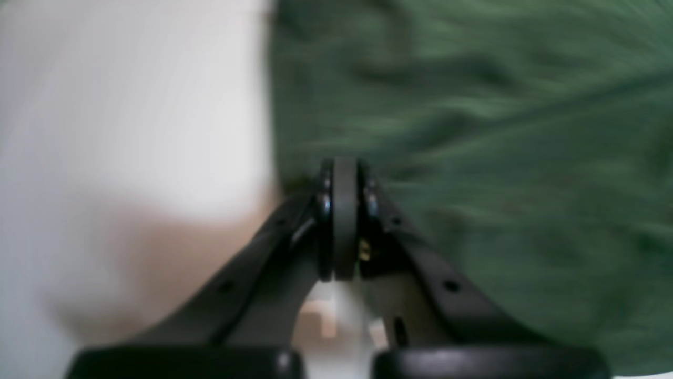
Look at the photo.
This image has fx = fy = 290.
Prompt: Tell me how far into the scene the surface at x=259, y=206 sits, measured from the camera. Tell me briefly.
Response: The camera is 160 mm from the surface at x=259, y=206.

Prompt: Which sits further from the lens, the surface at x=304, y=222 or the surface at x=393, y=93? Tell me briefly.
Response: The surface at x=393, y=93.

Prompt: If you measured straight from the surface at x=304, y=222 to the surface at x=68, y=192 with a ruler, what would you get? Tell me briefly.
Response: My estimate is 210 mm.

